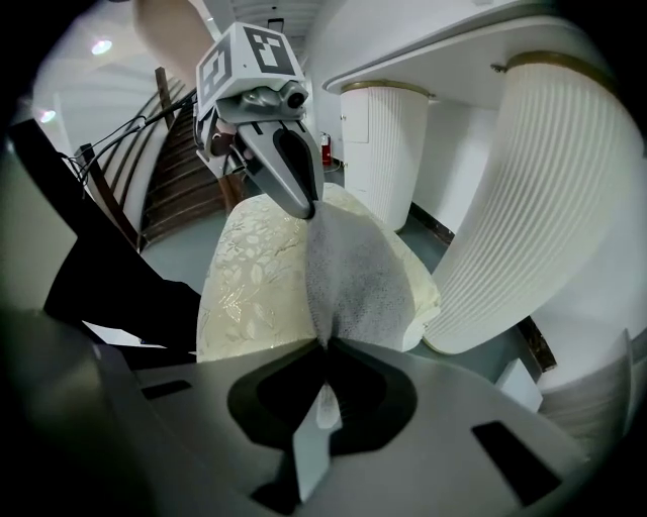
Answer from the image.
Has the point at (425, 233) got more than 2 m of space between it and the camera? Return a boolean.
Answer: False
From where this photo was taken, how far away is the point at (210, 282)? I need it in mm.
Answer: 147 mm.
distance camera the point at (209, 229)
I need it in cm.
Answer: 110.6 cm.
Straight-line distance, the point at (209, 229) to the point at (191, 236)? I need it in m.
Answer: 0.203 m.
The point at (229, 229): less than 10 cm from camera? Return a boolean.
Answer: False
